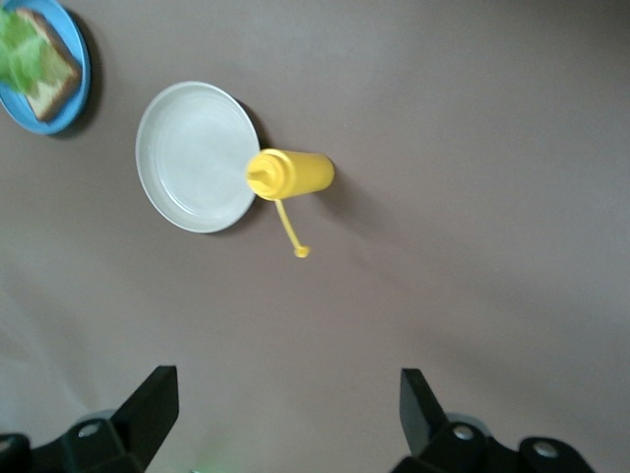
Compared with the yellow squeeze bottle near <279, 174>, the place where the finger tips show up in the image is lower.
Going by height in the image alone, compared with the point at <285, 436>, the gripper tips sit higher.
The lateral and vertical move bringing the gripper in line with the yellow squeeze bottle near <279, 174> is 22 mm left and 95 mm up.
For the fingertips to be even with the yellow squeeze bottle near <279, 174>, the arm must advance 189 mm.
